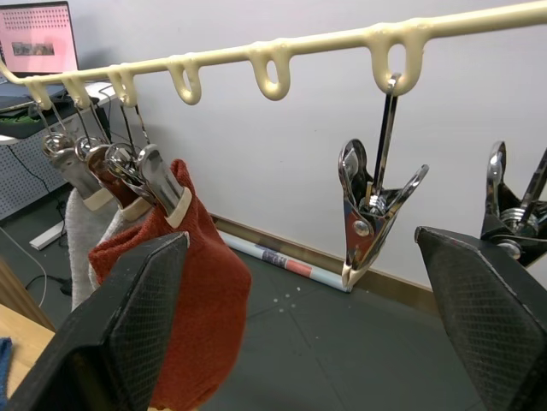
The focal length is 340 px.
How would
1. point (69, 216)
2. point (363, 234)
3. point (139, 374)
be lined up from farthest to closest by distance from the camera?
point (69, 216)
point (363, 234)
point (139, 374)

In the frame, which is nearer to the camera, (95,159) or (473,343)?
(473,343)

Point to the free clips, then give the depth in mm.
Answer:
(372,213), 142 mm

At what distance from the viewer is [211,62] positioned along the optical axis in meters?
0.128

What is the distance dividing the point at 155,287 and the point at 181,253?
23 mm

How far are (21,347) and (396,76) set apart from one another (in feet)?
1.275

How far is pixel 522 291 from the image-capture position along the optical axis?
0.066 metres

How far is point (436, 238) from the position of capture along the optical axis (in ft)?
0.320

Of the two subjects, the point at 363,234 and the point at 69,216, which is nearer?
the point at 363,234

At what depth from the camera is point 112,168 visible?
16.3 centimetres

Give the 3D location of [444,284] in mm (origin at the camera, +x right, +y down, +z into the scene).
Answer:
(47, 22, 91)

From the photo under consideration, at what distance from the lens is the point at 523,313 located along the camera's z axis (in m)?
0.063

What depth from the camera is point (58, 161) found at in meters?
0.186

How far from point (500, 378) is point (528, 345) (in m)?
0.011

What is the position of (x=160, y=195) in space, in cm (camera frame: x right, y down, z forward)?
(-5.7, -0.4, 16.8)

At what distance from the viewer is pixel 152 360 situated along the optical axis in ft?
0.244

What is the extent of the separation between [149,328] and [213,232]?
14.2 centimetres

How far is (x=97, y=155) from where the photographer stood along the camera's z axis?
0.168m
